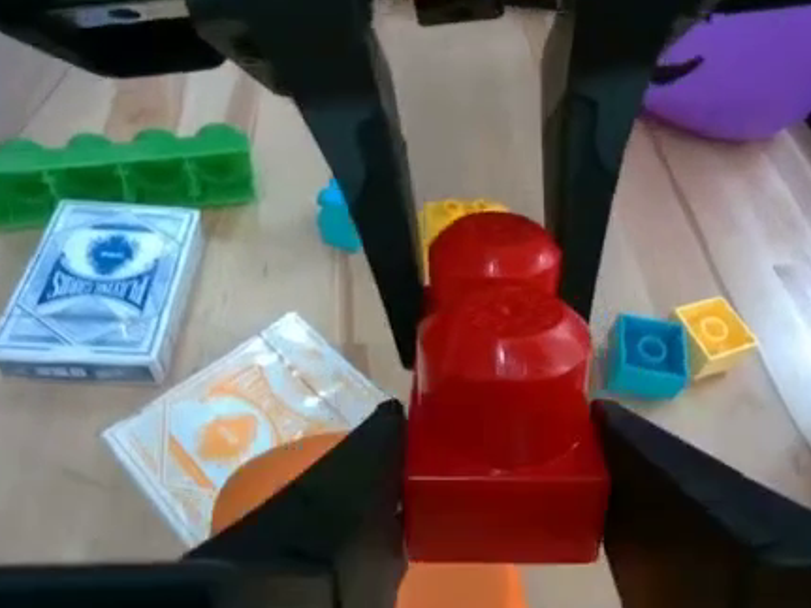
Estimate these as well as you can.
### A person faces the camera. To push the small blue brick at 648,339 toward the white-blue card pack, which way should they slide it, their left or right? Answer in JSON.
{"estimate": "right"}

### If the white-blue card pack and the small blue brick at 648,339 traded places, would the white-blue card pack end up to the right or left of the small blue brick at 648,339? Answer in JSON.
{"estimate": "right"}

